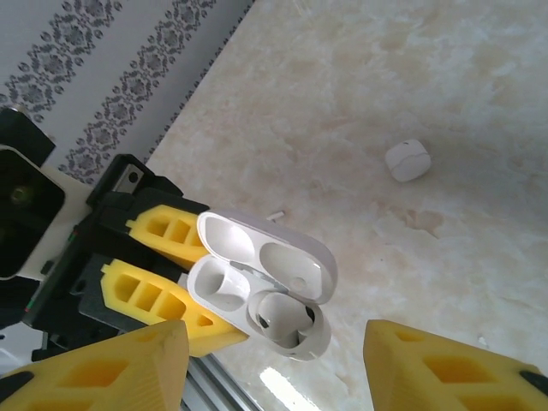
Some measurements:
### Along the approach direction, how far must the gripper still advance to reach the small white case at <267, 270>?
3.0 centimetres.

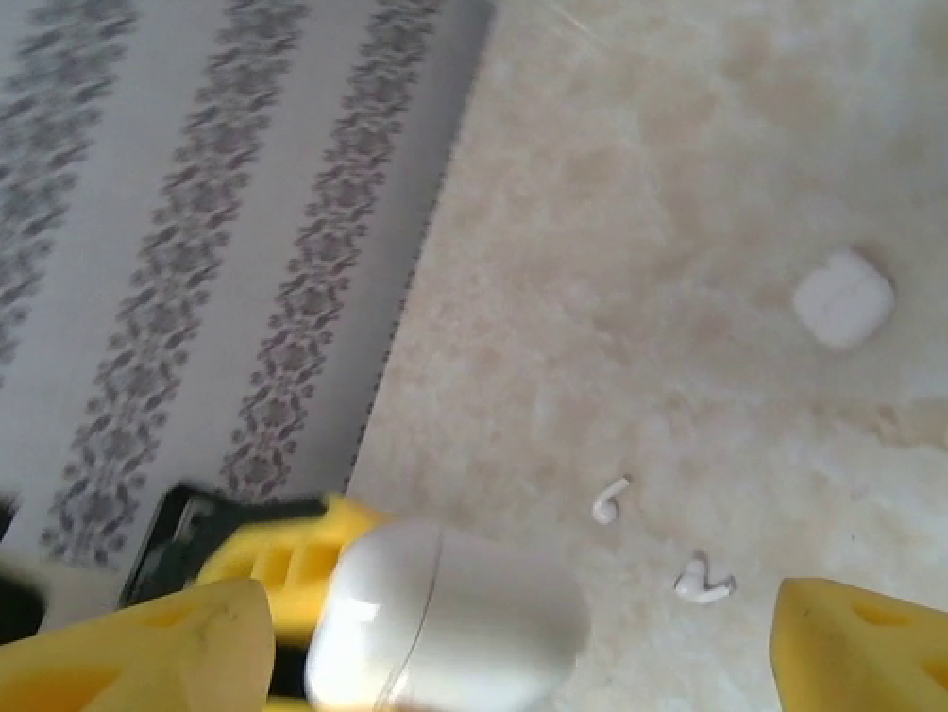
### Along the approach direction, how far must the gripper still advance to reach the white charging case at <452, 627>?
1.8 centimetres.

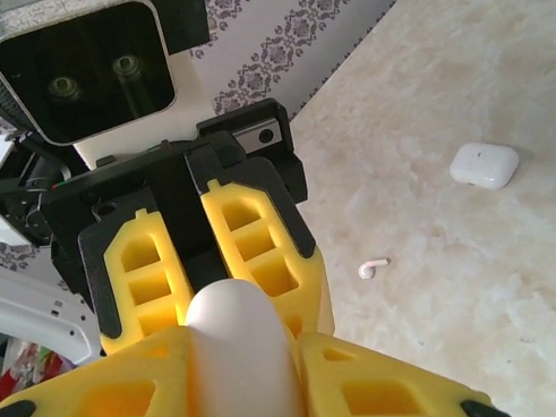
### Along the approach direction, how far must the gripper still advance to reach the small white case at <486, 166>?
31.8 centimetres.

